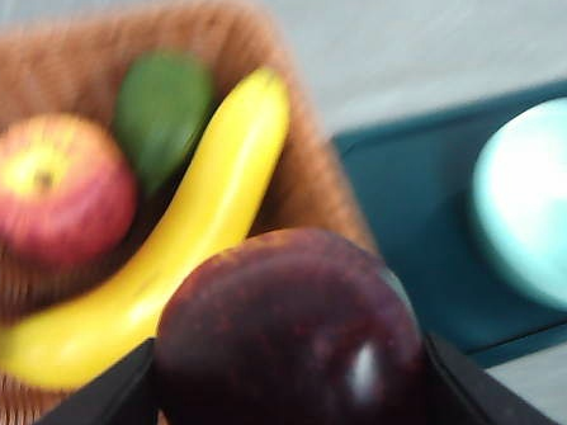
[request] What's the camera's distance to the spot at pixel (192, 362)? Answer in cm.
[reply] ~10.0 cm
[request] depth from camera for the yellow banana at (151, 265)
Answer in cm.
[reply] ~27.9 cm
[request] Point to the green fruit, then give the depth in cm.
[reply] (164, 113), 29.8 cm
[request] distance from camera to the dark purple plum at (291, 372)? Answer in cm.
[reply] ~9.4 cm
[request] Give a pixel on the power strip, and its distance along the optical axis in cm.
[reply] not visible
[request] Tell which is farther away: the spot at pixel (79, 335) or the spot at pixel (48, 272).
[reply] the spot at pixel (48, 272)
